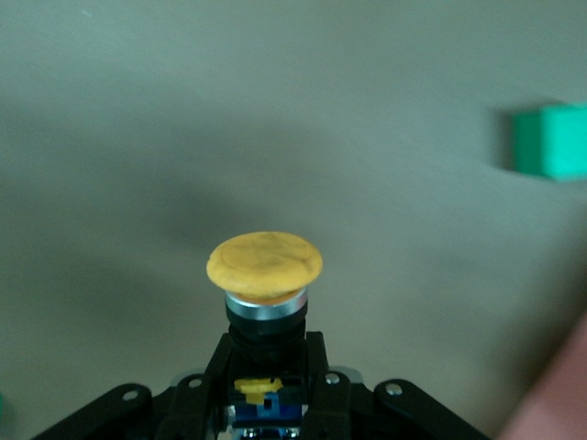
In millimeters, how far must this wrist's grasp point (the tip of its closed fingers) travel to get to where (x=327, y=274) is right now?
182

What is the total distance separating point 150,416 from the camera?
0.351ft

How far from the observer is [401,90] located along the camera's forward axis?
297 millimetres

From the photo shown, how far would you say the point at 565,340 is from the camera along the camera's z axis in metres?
0.32

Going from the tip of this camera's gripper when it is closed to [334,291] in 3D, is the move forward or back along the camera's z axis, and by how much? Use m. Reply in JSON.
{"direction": "forward", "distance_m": 0.179}

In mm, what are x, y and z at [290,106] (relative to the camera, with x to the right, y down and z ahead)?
(-5, -101, 311)

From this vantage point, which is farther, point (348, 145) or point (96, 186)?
point (96, 186)

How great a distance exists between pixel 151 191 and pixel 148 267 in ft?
0.26

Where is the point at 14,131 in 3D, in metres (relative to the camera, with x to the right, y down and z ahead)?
(-0.278, -0.089, 0.347)

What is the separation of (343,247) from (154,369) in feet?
0.82

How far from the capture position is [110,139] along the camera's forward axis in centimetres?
33.8

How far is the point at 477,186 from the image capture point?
30.5cm

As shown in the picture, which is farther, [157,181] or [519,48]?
[157,181]

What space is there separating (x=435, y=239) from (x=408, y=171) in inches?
2.62

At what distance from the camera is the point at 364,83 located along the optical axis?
299 mm

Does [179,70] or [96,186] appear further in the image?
[96,186]

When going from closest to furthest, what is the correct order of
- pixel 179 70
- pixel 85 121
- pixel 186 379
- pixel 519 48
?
pixel 186 379, pixel 519 48, pixel 179 70, pixel 85 121

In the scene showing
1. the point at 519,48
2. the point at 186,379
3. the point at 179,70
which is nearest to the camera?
the point at 186,379

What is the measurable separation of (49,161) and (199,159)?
0.16 metres

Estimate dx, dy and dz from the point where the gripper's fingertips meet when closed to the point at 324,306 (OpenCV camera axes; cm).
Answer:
(3.9, 2.4, 18.4)

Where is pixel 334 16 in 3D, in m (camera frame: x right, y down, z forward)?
(0.032, -0.170, 0.291)

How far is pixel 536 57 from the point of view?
278mm

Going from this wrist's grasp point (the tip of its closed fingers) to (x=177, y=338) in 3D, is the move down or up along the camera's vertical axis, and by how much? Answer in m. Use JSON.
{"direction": "down", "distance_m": 0.066}

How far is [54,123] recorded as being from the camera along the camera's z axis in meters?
0.34

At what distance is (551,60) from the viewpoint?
0.28 meters

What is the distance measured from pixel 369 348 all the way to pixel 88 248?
1.002 feet

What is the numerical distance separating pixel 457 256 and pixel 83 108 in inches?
14.73
